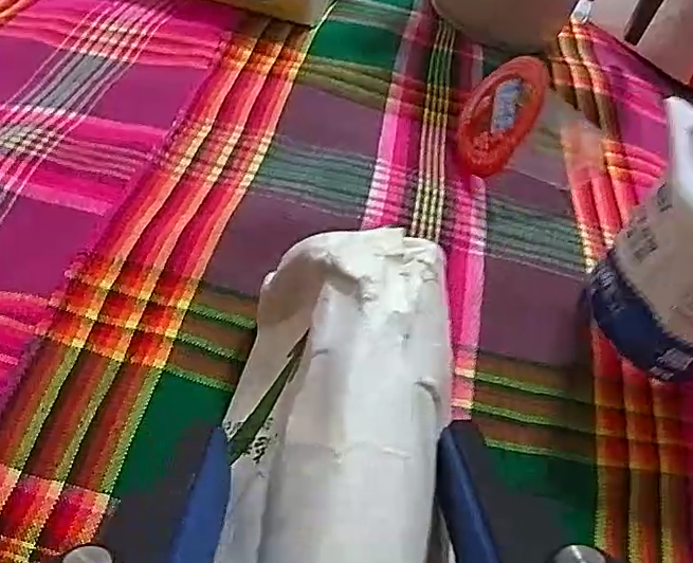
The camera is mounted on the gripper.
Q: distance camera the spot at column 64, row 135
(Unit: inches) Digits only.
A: 7.5
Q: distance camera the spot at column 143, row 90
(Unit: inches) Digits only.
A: 8.4
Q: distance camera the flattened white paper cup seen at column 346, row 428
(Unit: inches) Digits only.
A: 4.2
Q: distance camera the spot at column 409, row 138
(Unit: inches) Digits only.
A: 9.1
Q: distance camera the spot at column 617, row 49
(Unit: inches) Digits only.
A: 13.1
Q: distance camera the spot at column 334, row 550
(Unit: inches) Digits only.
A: 3.8
